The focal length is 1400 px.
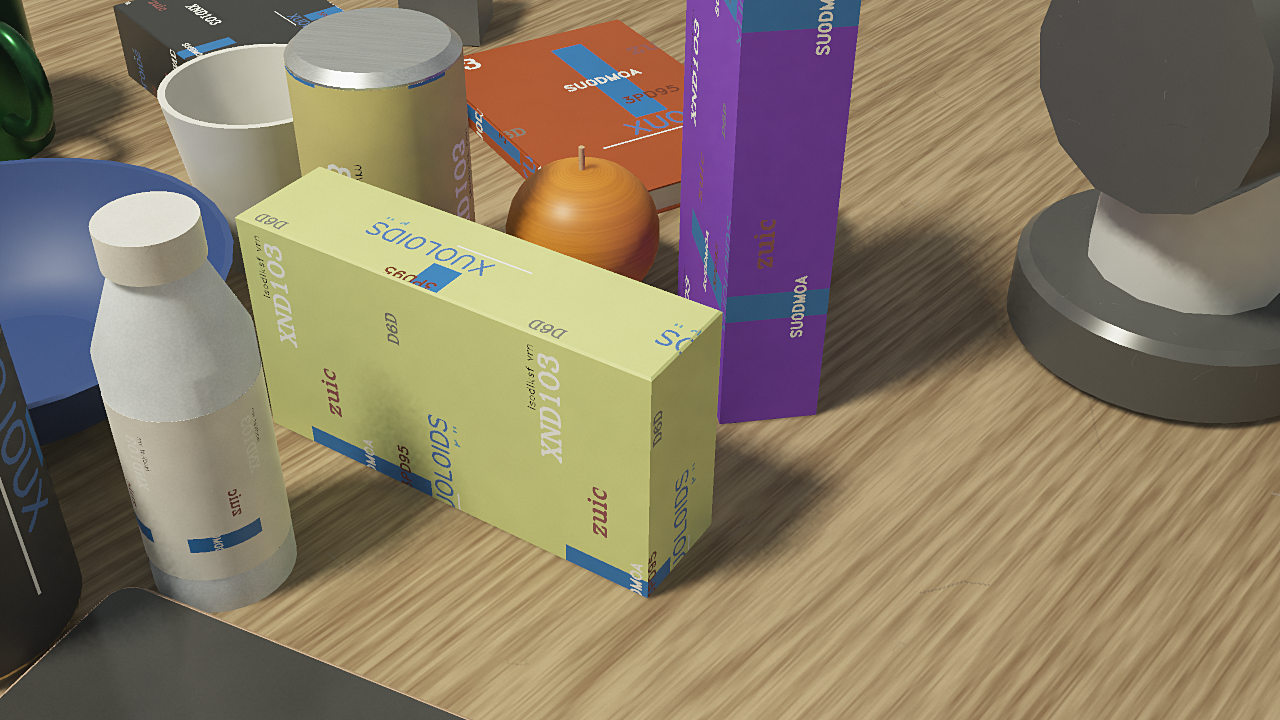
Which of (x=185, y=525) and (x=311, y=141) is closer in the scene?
(x=185, y=525)

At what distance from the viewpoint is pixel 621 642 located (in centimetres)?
44.7

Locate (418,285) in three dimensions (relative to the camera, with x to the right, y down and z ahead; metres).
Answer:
(-0.070, -0.024, 0.444)

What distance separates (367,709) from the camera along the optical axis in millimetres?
415

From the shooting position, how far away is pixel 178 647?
0.433 meters

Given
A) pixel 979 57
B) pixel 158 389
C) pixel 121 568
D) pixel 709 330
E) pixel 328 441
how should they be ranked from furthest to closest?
pixel 979 57, pixel 328 441, pixel 121 568, pixel 709 330, pixel 158 389

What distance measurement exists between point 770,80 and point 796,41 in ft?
0.049

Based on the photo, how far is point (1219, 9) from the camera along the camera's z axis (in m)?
0.452

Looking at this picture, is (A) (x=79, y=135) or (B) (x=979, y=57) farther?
(B) (x=979, y=57)

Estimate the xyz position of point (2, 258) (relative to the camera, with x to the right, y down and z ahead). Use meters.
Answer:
(-0.268, -0.043, 0.590)

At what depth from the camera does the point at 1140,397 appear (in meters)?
0.533

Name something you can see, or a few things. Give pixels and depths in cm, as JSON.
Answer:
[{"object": "box", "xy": [489, 372], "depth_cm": 44.6}]

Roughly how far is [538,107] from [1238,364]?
0.359m

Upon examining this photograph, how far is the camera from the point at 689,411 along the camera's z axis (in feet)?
1.441

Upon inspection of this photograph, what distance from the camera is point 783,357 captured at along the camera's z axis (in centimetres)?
51.9

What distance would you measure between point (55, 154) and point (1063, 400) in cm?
49.5

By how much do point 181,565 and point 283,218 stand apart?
0.394 ft

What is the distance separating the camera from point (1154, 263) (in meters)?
0.531
